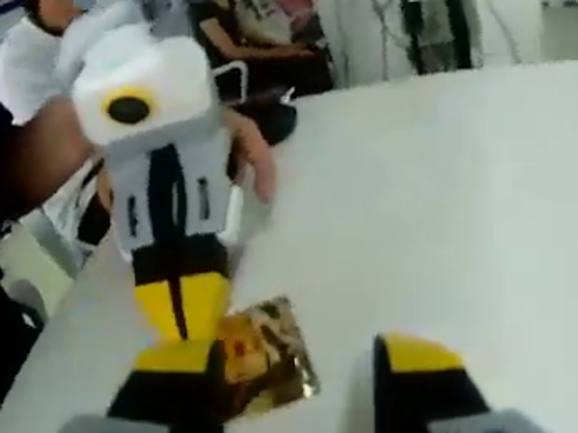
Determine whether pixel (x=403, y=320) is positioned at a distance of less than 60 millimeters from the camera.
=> no
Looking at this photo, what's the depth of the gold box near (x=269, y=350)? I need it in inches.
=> 6.6 inches
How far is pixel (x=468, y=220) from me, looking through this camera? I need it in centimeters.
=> 18.8 centimeters
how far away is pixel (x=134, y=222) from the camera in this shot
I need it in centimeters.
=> 18.9 centimeters
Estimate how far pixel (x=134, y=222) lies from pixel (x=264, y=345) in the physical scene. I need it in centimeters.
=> 10.0 centimeters
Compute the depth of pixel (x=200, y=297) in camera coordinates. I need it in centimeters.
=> 16.7 centimeters
